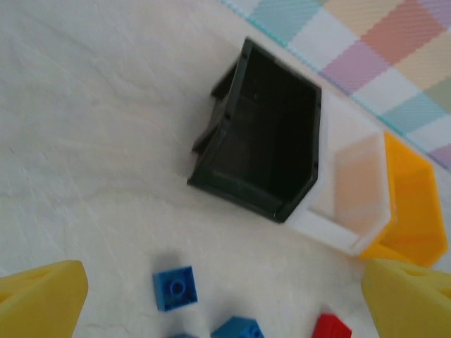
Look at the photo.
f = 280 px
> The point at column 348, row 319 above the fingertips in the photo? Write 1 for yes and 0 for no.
0.
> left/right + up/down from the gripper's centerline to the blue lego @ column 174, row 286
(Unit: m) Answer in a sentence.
That's 0.042 metres left and 0.126 metres down.
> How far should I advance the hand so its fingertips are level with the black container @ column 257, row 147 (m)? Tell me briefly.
Something like 0.277 metres.
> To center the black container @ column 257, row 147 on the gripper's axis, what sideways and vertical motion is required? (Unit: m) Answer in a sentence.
It's 0.048 metres right and 0.063 metres down in the gripper's frame.
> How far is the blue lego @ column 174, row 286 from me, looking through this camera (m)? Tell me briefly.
Estimated at 0.242 metres.
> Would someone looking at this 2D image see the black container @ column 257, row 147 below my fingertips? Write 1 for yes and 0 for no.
0.
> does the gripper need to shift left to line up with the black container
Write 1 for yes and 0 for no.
0
